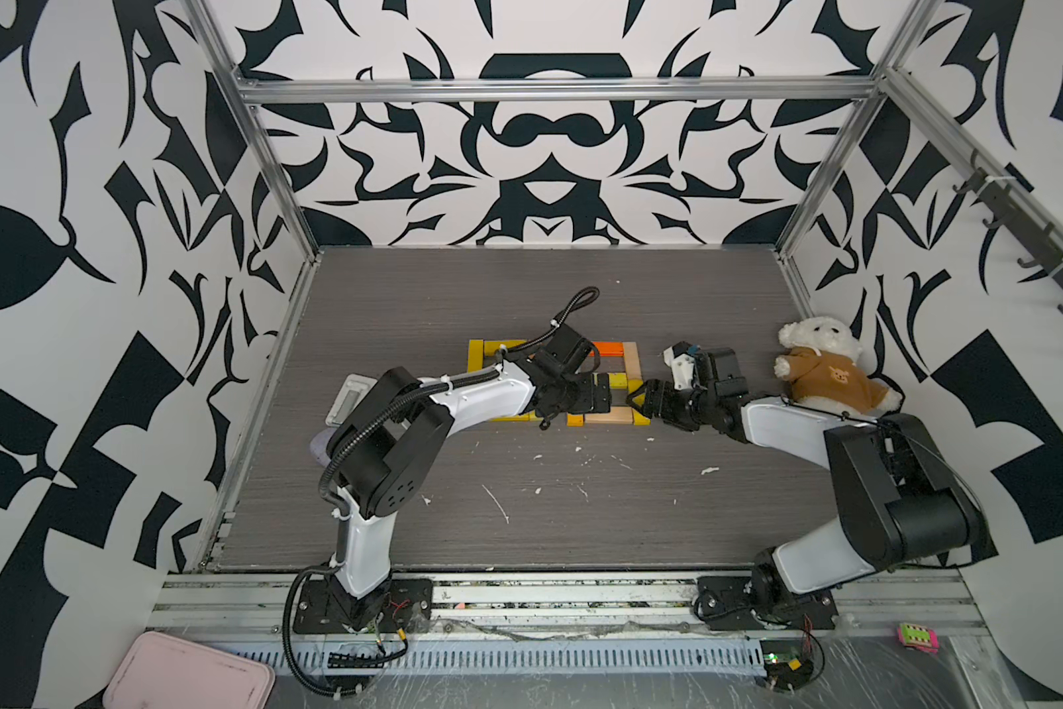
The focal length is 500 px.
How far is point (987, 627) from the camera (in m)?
0.75
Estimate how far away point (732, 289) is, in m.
1.19
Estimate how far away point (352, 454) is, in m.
0.51
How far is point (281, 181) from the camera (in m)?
1.09
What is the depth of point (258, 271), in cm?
105.6
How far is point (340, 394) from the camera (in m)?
0.97
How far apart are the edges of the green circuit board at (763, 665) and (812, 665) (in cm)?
6.6
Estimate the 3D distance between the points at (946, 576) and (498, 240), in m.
1.05
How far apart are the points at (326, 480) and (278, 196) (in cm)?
84.8
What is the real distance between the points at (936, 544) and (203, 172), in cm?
112.4
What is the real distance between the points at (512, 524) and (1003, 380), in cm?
74.4
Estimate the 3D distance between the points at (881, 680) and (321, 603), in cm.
81.0
